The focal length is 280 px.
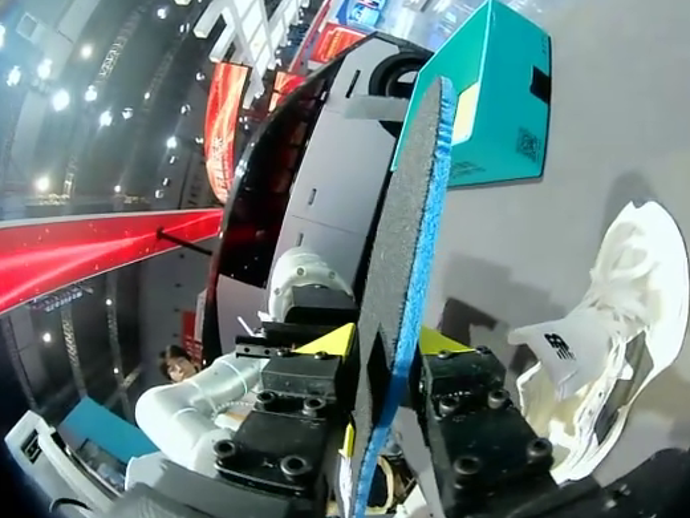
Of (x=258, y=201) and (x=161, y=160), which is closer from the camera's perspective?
(x=258, y=201)

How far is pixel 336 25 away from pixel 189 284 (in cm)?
727.8

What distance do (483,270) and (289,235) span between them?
224.8cm

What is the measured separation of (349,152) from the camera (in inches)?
96.73

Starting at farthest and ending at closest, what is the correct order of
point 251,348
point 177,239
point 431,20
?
point 177,239 > point 431,20 > point 251,348

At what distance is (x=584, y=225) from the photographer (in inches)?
9.45

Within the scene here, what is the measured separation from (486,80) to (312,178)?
228.9cm

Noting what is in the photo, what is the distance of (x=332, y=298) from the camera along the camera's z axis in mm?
262

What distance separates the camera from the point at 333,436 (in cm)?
6.7

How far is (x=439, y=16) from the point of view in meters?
3.252

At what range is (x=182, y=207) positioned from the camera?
5854mm

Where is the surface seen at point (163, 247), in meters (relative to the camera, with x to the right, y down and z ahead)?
(-4.430, -0.121, 5.831)

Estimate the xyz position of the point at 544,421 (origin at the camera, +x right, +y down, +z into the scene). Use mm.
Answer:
(162, 150, 167)

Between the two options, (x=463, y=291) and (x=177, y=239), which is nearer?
(x=463, y=291)

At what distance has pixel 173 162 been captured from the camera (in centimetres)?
542.7

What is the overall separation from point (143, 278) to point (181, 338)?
1773 mm

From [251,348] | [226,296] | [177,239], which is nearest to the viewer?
[251,348]

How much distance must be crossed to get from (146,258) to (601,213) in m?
7.547

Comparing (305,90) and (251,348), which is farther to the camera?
(305,90)

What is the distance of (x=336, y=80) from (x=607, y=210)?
2.709m

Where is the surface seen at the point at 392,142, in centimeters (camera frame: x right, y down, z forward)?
(43.4, -110.2, 248.8)

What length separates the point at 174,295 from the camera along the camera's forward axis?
240.70 inches

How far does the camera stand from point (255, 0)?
174.91 inches
